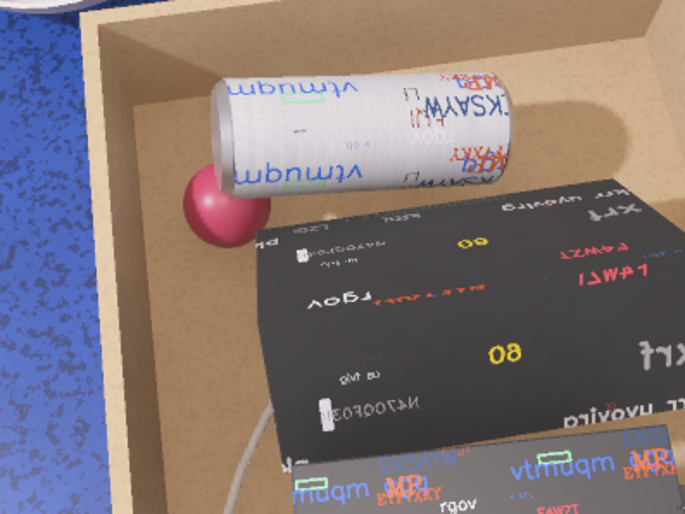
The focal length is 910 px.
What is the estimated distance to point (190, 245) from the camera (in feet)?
1.518

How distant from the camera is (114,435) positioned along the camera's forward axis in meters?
0.355

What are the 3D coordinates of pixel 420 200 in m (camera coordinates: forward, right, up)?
(0.470, 0.040, 0.029)

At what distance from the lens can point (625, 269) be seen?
1.075ft

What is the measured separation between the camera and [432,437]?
1.133 feet

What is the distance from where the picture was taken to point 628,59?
501 mm

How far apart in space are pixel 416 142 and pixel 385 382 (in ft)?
0.389

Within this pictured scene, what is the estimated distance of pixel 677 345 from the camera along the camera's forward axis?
0.341 m

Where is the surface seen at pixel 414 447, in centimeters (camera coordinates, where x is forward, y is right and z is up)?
(34.6, 2.8, -7.3)

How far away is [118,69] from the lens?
46.2 centimetres

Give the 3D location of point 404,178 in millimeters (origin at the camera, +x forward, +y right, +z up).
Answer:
(412, 28, 36)

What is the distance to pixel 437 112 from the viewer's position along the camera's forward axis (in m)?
0.402

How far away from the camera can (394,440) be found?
0.344m
